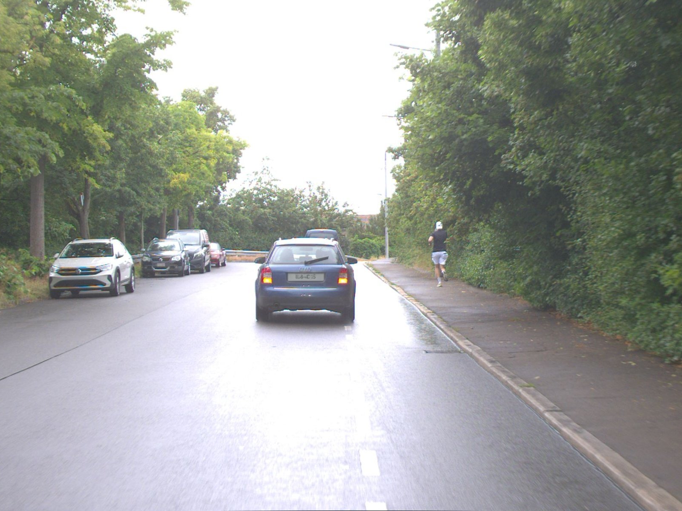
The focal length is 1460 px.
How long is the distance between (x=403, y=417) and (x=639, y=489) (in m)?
4.09

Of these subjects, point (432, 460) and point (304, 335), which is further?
point (304, 335)

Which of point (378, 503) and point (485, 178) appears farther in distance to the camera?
point (485, 178)

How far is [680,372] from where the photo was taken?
1511 centimetres

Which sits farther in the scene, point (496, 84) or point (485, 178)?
point (485, 178)

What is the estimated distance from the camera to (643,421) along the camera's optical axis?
37.4ft

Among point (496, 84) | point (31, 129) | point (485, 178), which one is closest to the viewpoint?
point (496, 84)

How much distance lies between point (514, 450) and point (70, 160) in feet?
106

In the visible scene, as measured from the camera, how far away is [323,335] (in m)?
21.9

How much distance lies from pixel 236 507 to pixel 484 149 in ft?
51.0

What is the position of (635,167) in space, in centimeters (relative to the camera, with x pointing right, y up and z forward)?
(326, 97, 1616)

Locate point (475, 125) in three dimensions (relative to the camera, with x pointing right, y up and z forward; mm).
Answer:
(2142, 2058, 23264)

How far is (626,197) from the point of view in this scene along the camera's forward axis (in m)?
16.7

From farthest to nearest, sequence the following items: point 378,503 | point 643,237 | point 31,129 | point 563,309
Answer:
1. point 31,129
2. point 563,309
3. point 643,237
4. point 378,503

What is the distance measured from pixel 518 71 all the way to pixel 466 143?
462 cm

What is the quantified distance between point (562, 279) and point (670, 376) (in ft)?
30.4

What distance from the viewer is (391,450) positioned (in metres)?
10.4

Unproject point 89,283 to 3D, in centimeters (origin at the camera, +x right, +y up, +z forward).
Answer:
(-639, -70, 3714)

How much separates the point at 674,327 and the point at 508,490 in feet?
24.1

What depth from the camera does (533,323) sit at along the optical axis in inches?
925

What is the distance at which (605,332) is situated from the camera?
20.9 metres

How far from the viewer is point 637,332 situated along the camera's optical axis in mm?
18305

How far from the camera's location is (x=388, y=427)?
460 inches
